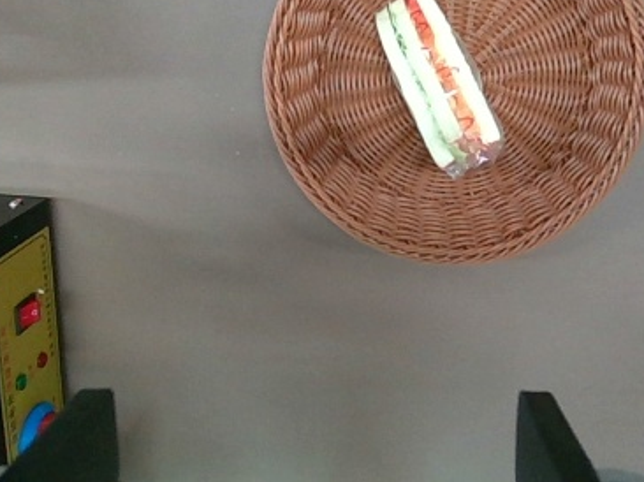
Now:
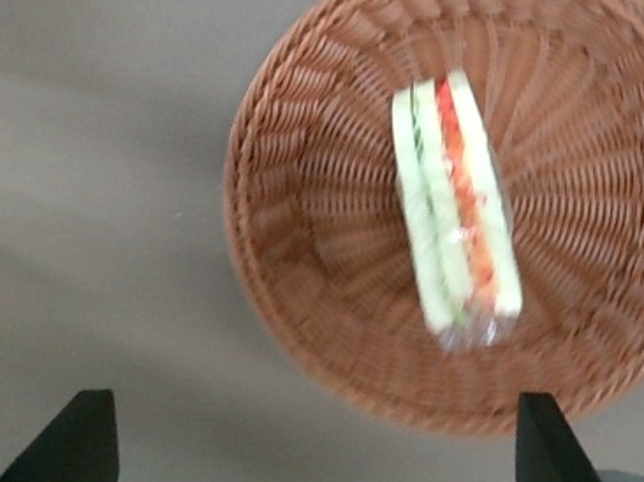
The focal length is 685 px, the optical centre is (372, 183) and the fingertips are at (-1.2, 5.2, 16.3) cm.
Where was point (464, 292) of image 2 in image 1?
[457, 136]
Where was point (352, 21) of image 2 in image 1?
out of view
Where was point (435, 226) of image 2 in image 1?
[426, 97]
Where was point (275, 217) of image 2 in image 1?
[311, 131]
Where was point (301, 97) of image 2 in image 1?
[307, 35]
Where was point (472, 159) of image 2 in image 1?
[442, 43]
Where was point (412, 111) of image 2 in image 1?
[391, 23]
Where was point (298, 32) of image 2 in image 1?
out of view
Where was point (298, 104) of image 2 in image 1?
[306, 41]
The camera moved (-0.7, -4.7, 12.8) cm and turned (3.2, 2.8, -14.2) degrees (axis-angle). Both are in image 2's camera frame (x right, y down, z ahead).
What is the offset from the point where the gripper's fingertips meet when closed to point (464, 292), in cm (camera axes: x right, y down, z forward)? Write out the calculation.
Same point in image 1: (457, 136)
Lens distortion: small
Corrected for the turn = (457, 136) rotated by (-3.2, -2.8, 14.2) degrees = (428, 192)
Disparity in y = 192 − 292 = -100 px
Pixels from centre = 192 − 183 = 9 px
Depth = (focal length × move down − pixels from centre × move ahead) / disparity = (685 × (-4.7) − 9 × 12.8) / (-100) = (-3219.5 − 115.2) / (-100) = -3334.7 / (-100) = 33.3 cm
Right of the camera = (x − centre x) × depth / focal length = (464 − 372) × 33.3 / 685 = 4.5 cm
Down from the camera = (y − centre y) × depth / focal length = (292 − 183) × 33.3 / 685 = 5.3 cm
From the fingertips = (right, down, depth) − fingertips = (4.5, 5.3, 33.3) − (-1.2, 5.2, 16.3) = (5.7, 0.1, 17.0) cm
Is that point where the fingertips would close? no
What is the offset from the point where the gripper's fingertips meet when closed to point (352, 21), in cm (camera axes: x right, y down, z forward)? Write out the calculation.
Same point in image 1: out of view, so can't triangulate
Depth by eye ≈ 38.6 cm
Right of the camera = (x − centre x) × depth / focal length = (352 − 372) × 38.6 / 685 = -1.1 cm
Down from the camera = (y − centre y) × depth / focal length = (21 − 183) × 38.6 / 685 = -9.1 cm
From the fingertips = (right, down, depth) − fingertips = (-1.1, -9.1, 38.6) − (-1.2, 5.2, 16.3) = (0.1, -14.3, 22.3) cm
Is that point where the fingertips would close? no
